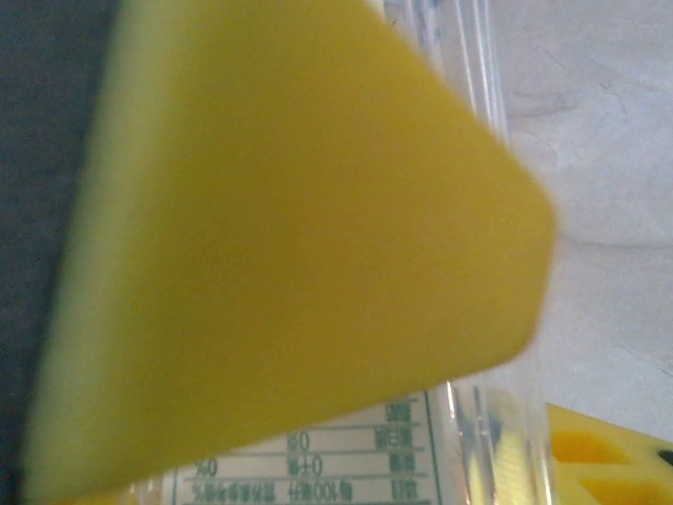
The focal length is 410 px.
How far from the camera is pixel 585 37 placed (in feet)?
1.237

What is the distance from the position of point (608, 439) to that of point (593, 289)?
0.211m

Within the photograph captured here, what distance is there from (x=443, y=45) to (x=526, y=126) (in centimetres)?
23.4

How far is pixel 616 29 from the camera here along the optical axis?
0.359m

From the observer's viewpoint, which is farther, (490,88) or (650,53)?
(490,88)

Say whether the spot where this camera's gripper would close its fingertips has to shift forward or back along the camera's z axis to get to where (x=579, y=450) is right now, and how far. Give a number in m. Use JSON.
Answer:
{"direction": "back", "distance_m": 0.022}

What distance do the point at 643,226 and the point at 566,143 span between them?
3.91 inches

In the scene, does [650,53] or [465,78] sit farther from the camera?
[465,78]

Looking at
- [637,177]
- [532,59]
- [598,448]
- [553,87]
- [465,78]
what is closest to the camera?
[598,448]

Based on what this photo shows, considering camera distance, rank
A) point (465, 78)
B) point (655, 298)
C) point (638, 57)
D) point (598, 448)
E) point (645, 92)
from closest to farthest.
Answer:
point (598, 448) < point (655, 298) < point (645, 92) < point (638, 57) < point (465, 78)

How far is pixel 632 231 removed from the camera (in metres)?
0.252

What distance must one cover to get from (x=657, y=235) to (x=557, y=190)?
7.3cm

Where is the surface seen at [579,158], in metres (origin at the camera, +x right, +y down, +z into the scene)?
(0.185, -0.071, 0.306)

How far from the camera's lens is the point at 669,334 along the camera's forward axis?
21.2 centimetres

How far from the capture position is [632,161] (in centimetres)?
27.9

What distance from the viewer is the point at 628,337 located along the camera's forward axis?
0.222m

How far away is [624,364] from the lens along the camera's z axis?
8.49 inches

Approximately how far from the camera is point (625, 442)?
67mm

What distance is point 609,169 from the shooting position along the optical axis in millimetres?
286

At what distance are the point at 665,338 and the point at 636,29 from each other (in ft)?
0.920

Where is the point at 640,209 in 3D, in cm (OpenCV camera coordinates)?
(19.4, -2.8, 25.7)

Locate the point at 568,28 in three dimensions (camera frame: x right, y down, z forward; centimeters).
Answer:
(23.1, -21.9, 39.8)

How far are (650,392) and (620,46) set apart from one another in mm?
294

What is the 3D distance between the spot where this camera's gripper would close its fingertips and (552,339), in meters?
0.200

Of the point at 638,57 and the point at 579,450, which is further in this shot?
the point at 638,57

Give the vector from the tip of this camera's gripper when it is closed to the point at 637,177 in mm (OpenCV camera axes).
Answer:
(201, -86, 178)
